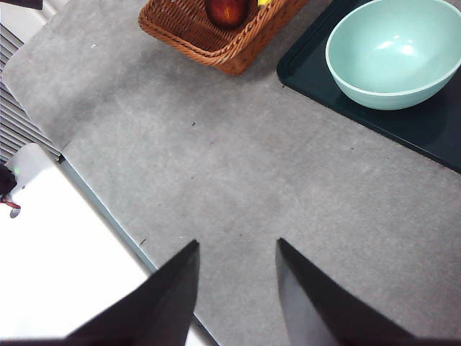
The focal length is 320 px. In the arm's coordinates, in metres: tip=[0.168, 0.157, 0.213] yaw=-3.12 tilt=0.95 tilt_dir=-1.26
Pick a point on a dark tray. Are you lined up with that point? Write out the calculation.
Dark tray: pixel (426, 127)
Spot straight below the gripper: (319, 313)
Error right in the picture ≈ 0.121 m
Error up in the picture ≈ 0.158 m
Picture right, in the arm's axes = (cos(yaw), sin(yaw)) = (cos(-3.12), sin(-3.12)) = (-1.000, -0.022)
Picture up, in the arm's axes = (-sin(yaw), cos(yaw)) = (0.022, -1.000)
Move = error right × picture right + error up × picture up = 0.121 × (-1.000, -0.022) + 0.158 × (0.022, -1.000) = (-0.118, -0.161) m
Goal = tip + move = (0.168, 0.157) + (-0.118, -0.161) = (0.050, -0.004) m
Distance to move = √((-0.118)² + (-0.161)²) = 0.200 m
Lined up (within 0.02 m)? 0.200 ≥ 0.02, so no
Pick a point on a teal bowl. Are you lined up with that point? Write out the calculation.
Teal bowl: pixel (392, 52)
Spot straight below the gripper: (319, 313)
Error right in the picture ≈ 0.113 m
Error up in the picture ≈ 0.258 m
Picture right, in the arm's axes = (cos(yaw), sin(yaw)) = (cos(-3.12), sin(-3.12)) = (-1.000, -0.022)
Picture up, in the arm's axes = (-sin(yaw), cos(yaw)) = (0.022, -1.000)
Move = error right × picture right + error up × picture up = 0.113 × (-1.000, -0.022) + 0.258 × (0.022, -1.000) = (-0.107, -0.260) m
Goal = tip + move = (0.168, 0.157) + (-0.107, -0.260) = (0.061, -0.103) m
Distance to move = √((-0.107)² + (-0.260)²) = 0.281 m
Lined up (within 0.02 m)? 0.281 ≥ 0.02, so no
